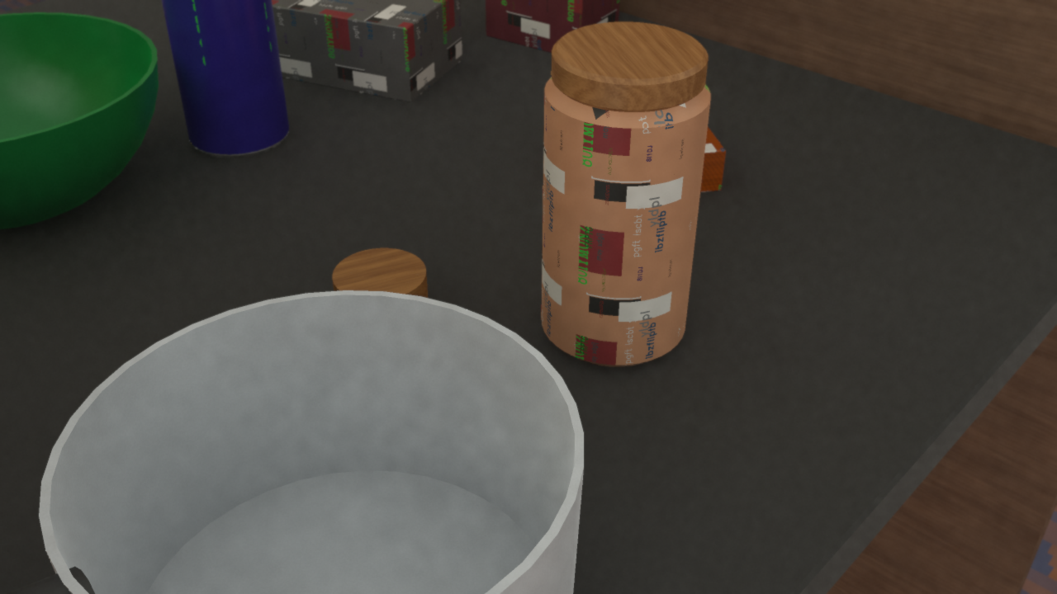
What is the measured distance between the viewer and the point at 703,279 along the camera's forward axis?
59.0 centimetres

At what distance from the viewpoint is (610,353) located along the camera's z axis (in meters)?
0.515

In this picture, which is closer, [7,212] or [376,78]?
[7,212]

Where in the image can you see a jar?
(621, 189)

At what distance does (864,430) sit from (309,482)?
0.250 metres

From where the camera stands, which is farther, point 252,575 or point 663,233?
point 663,233

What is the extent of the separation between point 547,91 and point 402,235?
18.2 centimetres

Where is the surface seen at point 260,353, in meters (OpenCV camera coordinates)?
(-0.104, 0.022, 0.415)

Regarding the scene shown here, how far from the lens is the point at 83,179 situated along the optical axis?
1.963ft

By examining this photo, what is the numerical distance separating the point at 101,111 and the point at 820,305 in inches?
15.78

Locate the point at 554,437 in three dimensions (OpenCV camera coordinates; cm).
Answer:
(0.9, 5.0, 38.1)

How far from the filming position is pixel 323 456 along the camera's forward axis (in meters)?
0.454

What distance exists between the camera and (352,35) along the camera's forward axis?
0.762 meters

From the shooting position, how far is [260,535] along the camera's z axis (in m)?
0.431

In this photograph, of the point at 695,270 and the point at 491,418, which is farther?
the point at 695,270

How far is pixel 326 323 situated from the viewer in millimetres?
417

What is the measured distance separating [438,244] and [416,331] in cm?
20.6

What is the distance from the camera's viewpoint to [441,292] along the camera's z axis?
1.897 feet
